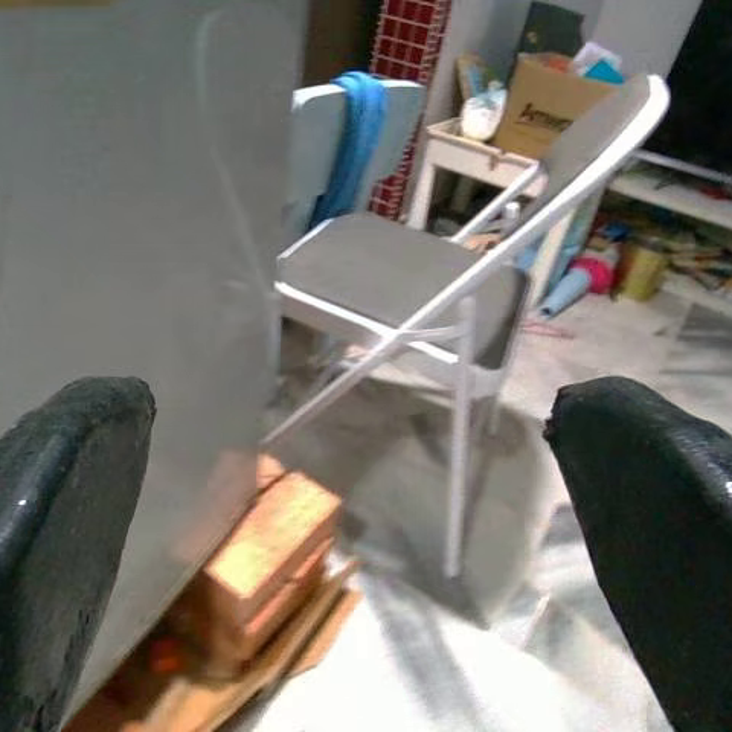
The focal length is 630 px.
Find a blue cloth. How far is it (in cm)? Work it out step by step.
Pixel: (363, 90)
Edge pixels: (341, 214), (363, 72)
Span in the image = √((363 - 341)² + (214 - 72)²) = 144 px
True span ≈ 23.9 cm
Depth = focal length · true span / span in the image = 630 · 23.9 / 144 = 104.6 cm
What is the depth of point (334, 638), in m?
0.911
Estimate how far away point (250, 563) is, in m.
0.780
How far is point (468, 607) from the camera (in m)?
0.990
